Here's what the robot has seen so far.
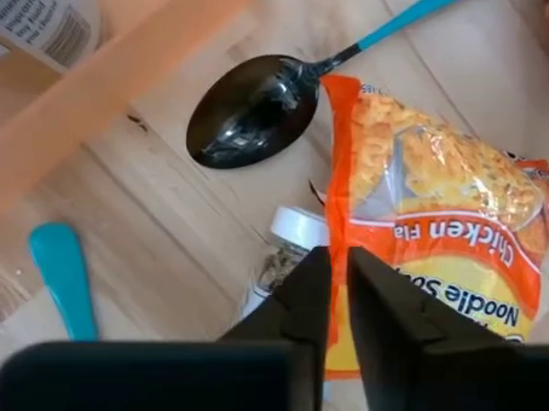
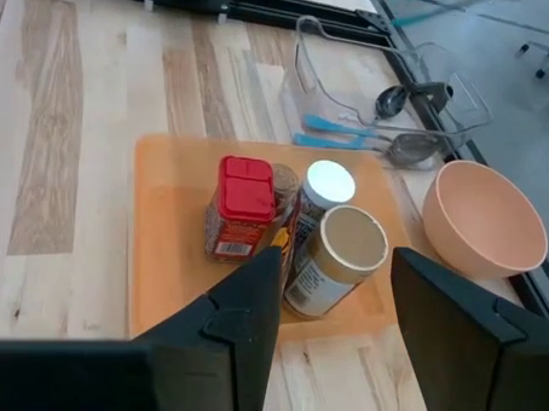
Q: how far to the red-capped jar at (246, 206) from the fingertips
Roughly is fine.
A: 224mm.
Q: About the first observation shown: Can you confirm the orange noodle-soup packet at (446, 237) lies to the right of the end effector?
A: Yes.
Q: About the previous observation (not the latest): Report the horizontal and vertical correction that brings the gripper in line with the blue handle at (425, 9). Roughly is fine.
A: Right: 50mm, up: 73mm.
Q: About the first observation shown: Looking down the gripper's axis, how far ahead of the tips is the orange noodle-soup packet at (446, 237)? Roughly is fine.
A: 34mm.
